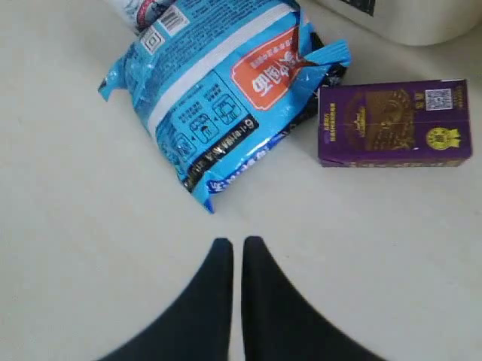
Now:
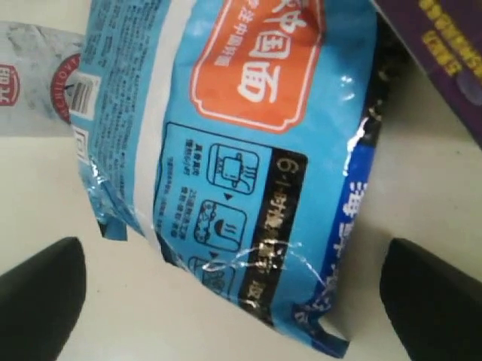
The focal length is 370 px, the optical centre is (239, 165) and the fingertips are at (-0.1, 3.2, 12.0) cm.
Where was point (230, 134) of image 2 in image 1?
[236, 95]
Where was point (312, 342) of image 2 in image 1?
[206, 200]
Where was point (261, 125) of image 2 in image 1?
[251, 101]
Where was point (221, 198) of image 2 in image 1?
[212, 117]
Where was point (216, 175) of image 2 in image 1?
[217, 107]
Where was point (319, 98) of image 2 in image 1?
[277, 108]
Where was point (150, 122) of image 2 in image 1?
[204, 63]
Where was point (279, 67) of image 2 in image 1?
[272, 85]
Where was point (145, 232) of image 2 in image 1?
[156, 107]
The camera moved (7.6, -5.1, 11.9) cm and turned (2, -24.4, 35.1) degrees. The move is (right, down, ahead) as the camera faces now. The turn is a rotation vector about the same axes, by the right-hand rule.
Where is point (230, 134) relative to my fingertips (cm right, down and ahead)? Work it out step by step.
Same point in image 1: (236, 95)
Lens distortion: small
With the camera's turn undone = (236, 95) rotated by (-2, 24.4, -35.1) degrees = (352, 70)
Parallax in x = 352 - 230 = 122 px
Pixels from centre = 352 - 239 = 113 px
Depth = (focal length * move right - pixels from centre * move ahead) / parallax = (370 * 7.6 - 113 * 11.9) / 122 = (2812 - 1344.7) / 122 = 1467.3 / 122 = 12.0 cm
Right of the camera = (x - centre x) * depth / focal length = (230 - 239) * 12.0 / 370 = -0.3 cm
Down from the camera = (y - centre y) * depth / focal length = (134 - 165) * 12.0 / 370 = -1.0 cm
Offset = (right, down, depth) - fingertips = (-0.3, -1.0, 12.0) - (-0.1, 3.2, 12.0) = (-0.2, -4.2, 0.0) cm
Between the fingers? no
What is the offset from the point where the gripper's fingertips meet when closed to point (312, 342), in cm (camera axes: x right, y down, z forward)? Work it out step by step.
Same point in image 1: (206, 200)
Lens distortion: small
With the camera's turn undone = (206, 200) rotated by (-2, 24.4, -35.1) degrees = (392, 179)
Parallax in y = 179 - 342 = -163 px
Pixels from centre = 179 - 165 = 14 px
Depth = (focal length * move down - pixels from centre * move ahead) / parallax = (370 * (-5.1) - 14 * 11.9) / (-163) = (-1887 - 166.6) / (-163) = -2053.6 / (-163) = 12.6 cm
Right of the camera = (x - centre x) * depth / focal length = (312 - 239) * 12.6 / 370 = 2.5 cm
Down from the camera = (y - centre y) * depth / focal length = (342 - 165) * 12.6 / 370 = 6.0 cm
Offset = (right, down, depth) - fingertips = (2.5, 6.0, 12.6) - (-0.1, 3.2, 12.0) = (2.6, 2.8, 0.6) cm
Between the fingers? no
